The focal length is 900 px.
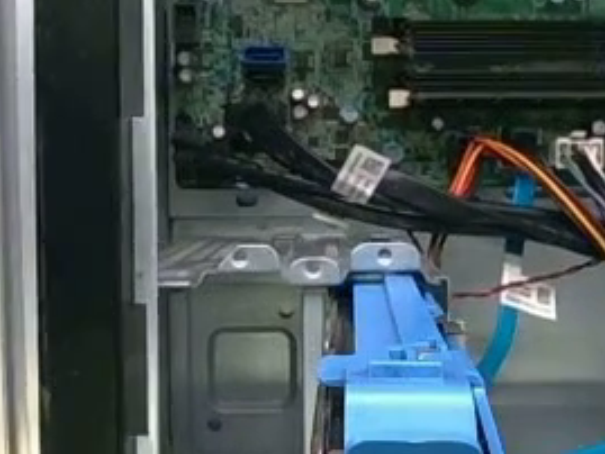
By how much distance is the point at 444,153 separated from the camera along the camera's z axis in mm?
360

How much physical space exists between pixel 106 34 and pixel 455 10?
191 mm

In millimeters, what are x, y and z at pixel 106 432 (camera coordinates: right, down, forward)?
(-46, 48, 213)

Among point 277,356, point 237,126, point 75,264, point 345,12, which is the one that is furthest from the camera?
point 277,356

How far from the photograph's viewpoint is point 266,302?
38.1 centimetres

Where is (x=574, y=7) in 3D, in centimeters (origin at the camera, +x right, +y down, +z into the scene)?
(11.1, -9.0, 35.6)

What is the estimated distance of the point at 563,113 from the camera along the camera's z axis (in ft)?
1.149

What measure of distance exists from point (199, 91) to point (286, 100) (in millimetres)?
36

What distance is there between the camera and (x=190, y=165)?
335 mm

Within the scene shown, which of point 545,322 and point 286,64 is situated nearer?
point 286,64

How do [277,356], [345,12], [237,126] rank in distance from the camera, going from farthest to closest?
[277,356] > [345,12] > [237,126]

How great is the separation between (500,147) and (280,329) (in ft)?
0.402

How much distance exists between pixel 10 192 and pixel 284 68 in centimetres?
13.1

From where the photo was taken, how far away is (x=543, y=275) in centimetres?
31.6

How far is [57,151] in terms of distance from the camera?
20.8 centimetres

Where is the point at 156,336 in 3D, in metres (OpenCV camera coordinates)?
(-0.035, 0.026, 0.218)

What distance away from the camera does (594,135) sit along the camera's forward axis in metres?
0.352

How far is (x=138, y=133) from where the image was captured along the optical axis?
0.702 ft

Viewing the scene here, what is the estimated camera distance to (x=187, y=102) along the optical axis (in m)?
0.362

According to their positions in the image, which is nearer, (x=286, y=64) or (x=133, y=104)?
(x=133, y=104)

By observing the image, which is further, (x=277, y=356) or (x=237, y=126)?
(x=277, y=356)

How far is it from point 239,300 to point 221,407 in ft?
0.153

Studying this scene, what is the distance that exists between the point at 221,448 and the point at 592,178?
19.1 cm
